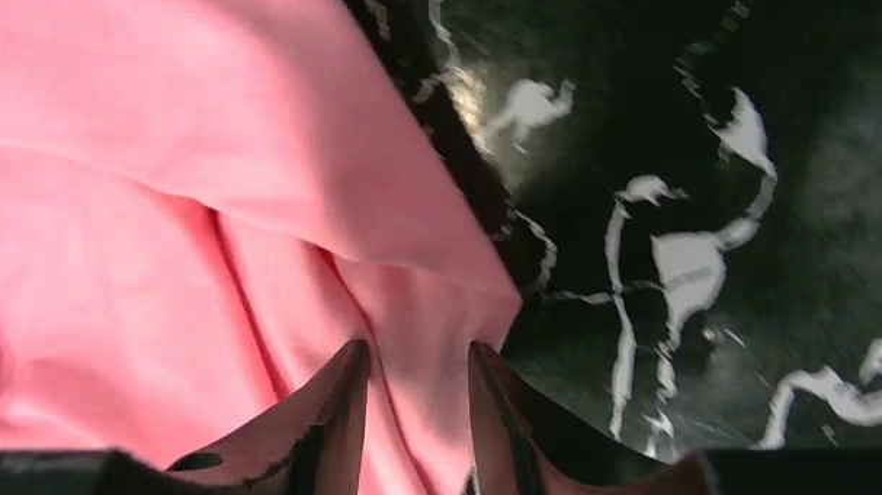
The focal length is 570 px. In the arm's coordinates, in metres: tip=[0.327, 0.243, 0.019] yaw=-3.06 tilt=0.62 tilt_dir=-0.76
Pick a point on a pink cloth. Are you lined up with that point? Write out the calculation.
Pink cloth: pixel (202, 195)
Going straight down, the gripper lands at: (419, 352)
Gap right in the image ≈ -0.052 m
Gap up in the image ≈ 0.041 m
Image right, in the arm's axes = (cos(yaw), sin(yaw)) = (cos(-3.06), sin(-3.06)) = (-0.997, -0.082)
Image up, in the arm's axes = (-sin(yaw), cos(yaw)) = (0.082, -0.997)
Move = gap right × image right + gap up × image up = -0.052 × (-0.997, -0.082) + 0.041 × (0.082, -0.997) = (0.055, -0.037) m
New position = tip + move = (0.327, 0.243) + (0.055, -0.037) = (0.382, 0.206) m
Length of the move = √(0.055² + (-0.037)²) = 0.066 m
Lined up (within 0.02 m)? 0.066 ≥ 0.02, so no
